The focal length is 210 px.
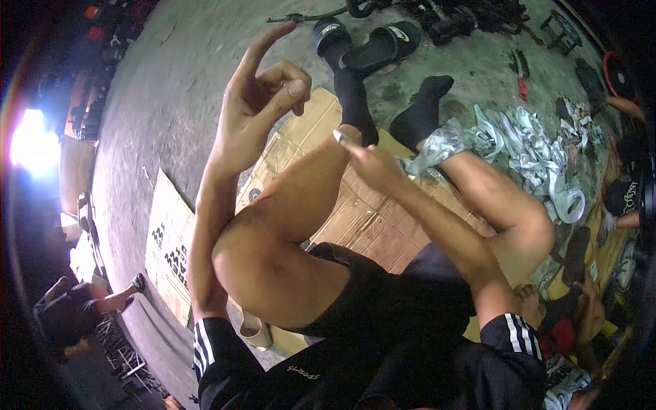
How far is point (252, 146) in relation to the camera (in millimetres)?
186

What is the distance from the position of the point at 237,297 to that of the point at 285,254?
0.299ft

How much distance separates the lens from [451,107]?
50.2 centimetres

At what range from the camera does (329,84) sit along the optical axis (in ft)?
1.902

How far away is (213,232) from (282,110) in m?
0.177

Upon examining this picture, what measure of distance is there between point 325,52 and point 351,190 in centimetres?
48.6

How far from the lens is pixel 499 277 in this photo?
26.0 cm

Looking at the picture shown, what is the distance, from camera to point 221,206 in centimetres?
23.0

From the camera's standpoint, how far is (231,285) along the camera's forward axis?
236mm

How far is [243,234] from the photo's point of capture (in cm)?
24.6

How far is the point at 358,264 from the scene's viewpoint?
0.420 metres

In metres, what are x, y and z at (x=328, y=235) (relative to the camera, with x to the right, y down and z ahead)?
(-0.017, 0.084, 0.616)

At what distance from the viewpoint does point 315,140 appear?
592mm

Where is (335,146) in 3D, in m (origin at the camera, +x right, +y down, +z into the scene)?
(0.002, -0.123, 0.415)

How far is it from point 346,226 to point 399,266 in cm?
19.4

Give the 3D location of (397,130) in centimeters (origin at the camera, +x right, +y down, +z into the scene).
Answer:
(18.2, -21.9, 55.1)
